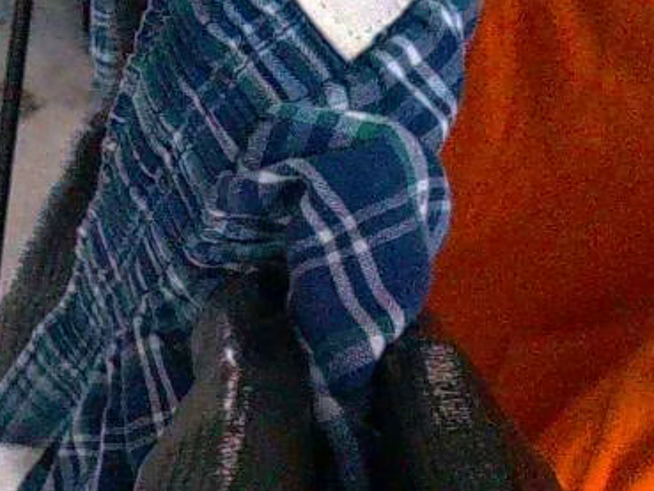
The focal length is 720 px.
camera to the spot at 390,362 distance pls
2.9 inches

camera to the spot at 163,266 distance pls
4.2 inches

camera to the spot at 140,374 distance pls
4.2 inches

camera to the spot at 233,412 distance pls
2.4 inches

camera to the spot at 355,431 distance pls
2.8 inches

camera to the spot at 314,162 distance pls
3.2 inches

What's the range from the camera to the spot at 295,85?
3.6 inches

